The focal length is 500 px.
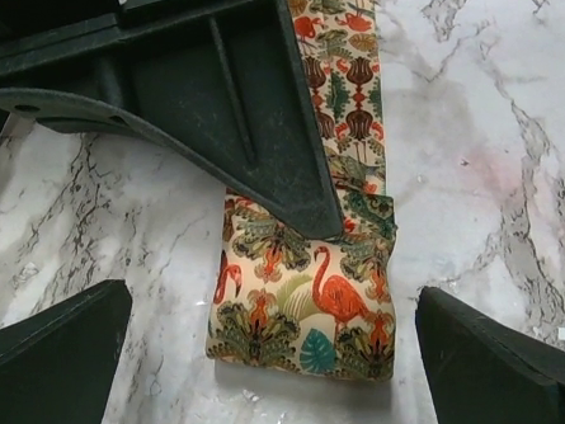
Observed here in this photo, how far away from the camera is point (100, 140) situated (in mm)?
227

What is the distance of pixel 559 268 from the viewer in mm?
188

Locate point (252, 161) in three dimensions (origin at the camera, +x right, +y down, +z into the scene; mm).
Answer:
(-10, -16, 165)

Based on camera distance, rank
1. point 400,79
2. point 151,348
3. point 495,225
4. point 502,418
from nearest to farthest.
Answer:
point 502,418 → point 151,348 → point 495,225 → point 400,79

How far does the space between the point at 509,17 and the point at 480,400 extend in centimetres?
24.3

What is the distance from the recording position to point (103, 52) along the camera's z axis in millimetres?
157

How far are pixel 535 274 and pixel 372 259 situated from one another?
0.07m

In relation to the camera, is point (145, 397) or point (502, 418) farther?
point (145, 397)

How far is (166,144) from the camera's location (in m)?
0.17

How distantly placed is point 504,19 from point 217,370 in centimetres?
23.8

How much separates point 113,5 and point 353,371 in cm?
13.5

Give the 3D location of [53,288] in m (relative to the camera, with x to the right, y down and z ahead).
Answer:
(-0.086, 0.029, 0.186)

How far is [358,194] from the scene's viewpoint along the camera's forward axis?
175 millimetres

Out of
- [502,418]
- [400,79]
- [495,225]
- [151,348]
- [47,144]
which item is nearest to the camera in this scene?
[502,418]

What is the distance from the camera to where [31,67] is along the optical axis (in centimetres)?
15.6

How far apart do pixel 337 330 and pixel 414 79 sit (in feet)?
0.49

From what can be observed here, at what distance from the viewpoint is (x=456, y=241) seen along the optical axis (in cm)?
19.5

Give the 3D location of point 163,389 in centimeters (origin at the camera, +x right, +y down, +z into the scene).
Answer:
(-4.0, 6.0, 16.5)

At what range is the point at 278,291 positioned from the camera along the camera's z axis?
0.15 metres

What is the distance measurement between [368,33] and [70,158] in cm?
14.3

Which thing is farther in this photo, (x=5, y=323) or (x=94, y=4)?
(x=5, y=323)

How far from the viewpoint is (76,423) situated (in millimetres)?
117
